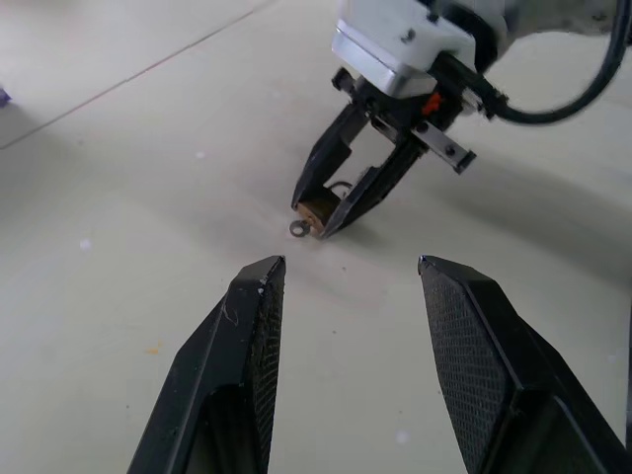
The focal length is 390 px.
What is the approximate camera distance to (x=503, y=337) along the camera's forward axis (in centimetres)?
6.4

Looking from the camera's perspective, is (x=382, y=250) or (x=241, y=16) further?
(x=241, y=16)

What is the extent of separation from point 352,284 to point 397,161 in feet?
0.224

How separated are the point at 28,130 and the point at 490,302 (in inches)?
12.23

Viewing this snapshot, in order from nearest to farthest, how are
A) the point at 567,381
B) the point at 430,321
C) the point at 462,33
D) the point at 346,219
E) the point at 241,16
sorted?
the point at 567,381
the point at 430,321
the point at 462,33
the point at 346,219
the point at 241,16

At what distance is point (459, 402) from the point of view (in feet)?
0.245

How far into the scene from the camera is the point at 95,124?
27.1cm

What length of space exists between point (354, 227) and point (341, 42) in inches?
4.02

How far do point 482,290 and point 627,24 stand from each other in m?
0.146

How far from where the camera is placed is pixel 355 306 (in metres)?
0.196

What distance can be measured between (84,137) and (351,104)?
0.185m

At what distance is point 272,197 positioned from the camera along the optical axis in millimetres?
239

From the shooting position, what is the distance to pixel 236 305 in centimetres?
7.1

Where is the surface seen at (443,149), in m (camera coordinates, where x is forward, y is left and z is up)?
(0.182, -0.060, 0.042)

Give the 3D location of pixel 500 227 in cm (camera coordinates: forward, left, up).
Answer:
(23.4, -11.2, 0.7)

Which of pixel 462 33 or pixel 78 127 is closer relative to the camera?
pixel 462 33

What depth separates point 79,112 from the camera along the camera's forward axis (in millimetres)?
278

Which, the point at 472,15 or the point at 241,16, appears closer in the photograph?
the point at 472,15

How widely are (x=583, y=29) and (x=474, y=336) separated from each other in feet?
0.658

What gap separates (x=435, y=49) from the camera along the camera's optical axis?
0.470ft

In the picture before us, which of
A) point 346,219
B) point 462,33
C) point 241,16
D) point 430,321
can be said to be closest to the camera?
point 430,321

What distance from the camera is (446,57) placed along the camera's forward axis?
0.146m

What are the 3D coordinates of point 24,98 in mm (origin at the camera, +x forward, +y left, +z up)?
(282, 214, 104)
